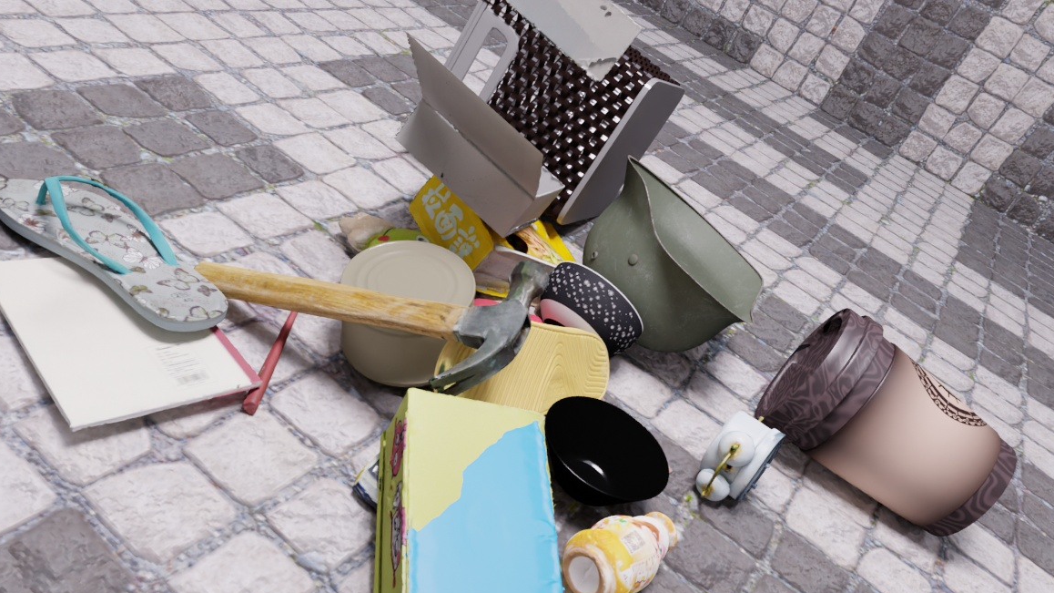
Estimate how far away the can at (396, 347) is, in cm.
78.8
